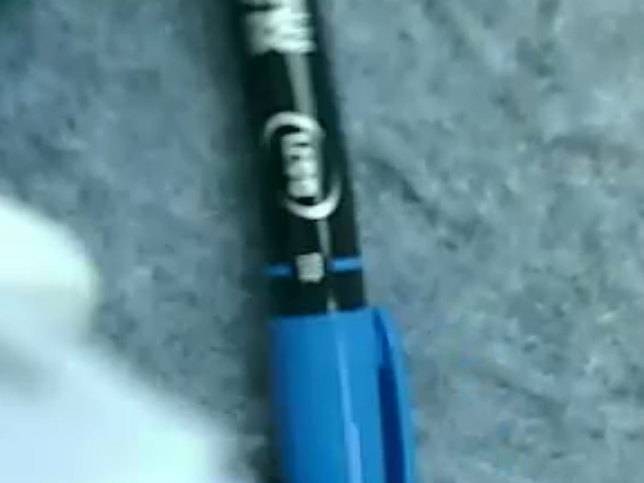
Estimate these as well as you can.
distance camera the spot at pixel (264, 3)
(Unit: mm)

113

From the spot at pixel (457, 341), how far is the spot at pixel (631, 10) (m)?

0.044

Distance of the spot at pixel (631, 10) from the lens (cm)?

11.9

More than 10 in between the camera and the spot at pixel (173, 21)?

no

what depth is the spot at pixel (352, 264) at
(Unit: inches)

4.4

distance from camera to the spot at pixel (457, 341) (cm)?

11.9

